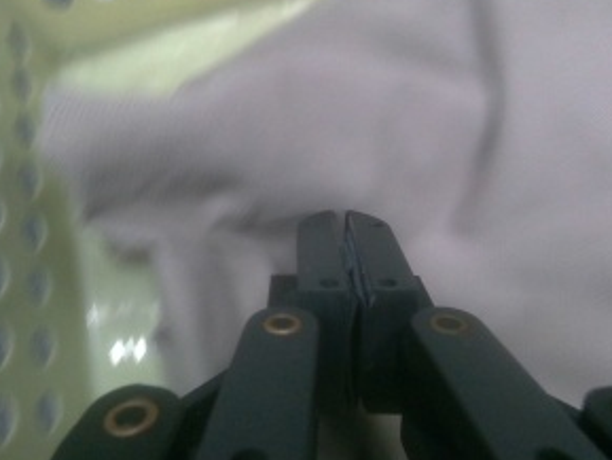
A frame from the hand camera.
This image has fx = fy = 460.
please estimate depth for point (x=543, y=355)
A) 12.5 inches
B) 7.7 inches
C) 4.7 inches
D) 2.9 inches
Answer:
C
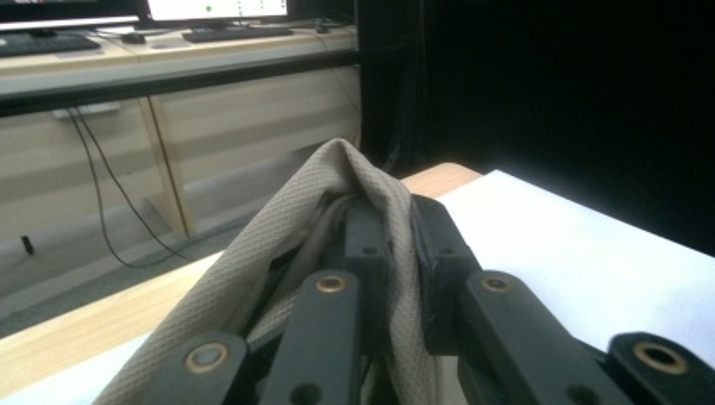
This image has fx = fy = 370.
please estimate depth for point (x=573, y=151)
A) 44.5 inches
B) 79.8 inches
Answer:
A
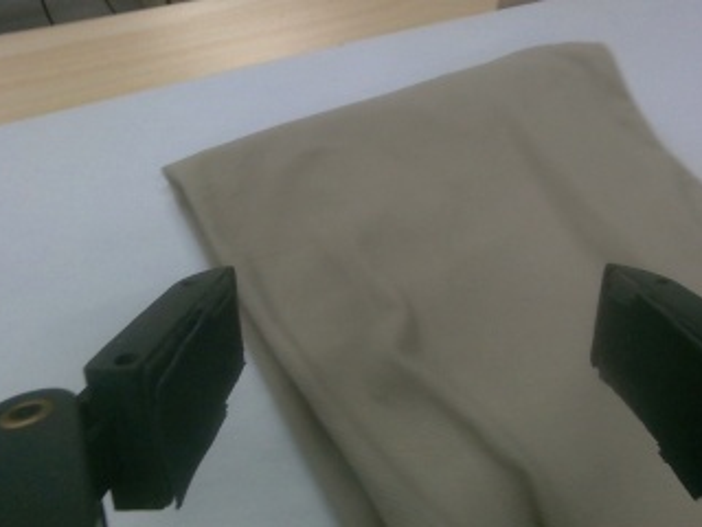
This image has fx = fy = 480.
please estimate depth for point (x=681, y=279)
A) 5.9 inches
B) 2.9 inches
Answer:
A
